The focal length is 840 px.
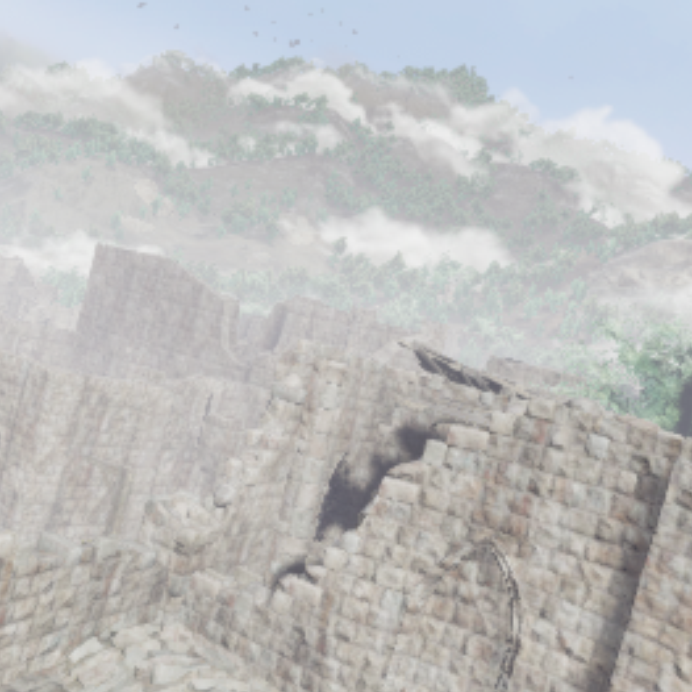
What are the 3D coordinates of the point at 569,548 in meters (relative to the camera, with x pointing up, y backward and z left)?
(-3.52, -15.66, -3.73)

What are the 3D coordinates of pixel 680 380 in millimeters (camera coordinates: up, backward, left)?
(-1340, -36911, -13230)

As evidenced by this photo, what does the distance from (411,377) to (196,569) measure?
11.0 meters

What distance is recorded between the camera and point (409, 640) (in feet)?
54.1

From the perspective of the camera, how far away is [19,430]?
26534 millimetres

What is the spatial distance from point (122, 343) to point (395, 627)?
1525 inches

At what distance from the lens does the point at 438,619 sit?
1653cm

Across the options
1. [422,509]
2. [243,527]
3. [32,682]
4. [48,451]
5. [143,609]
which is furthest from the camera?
[48,451]

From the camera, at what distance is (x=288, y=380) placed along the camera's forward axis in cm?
2205

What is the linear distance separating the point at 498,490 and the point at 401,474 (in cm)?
184

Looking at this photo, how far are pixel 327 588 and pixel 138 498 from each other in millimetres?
15556

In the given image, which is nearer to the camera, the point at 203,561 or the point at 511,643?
the point at 511,643

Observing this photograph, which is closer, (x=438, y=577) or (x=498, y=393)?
(x=438, y=577)

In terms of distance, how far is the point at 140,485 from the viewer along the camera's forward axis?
30.8 metres

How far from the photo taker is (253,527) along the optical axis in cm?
2127

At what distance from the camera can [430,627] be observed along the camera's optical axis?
16566mm

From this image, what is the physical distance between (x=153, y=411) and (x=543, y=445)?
18.0 meters

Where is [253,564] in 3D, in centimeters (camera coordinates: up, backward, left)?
(-558, -2170, 252)

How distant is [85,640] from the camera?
51.7 ft

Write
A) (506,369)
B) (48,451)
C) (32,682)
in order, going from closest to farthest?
(32,682), (48,451), (506,369)

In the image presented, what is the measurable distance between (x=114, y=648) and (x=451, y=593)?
641 centimetres

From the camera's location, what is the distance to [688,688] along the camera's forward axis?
14398mm

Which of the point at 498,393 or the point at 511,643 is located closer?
the point at 511,643
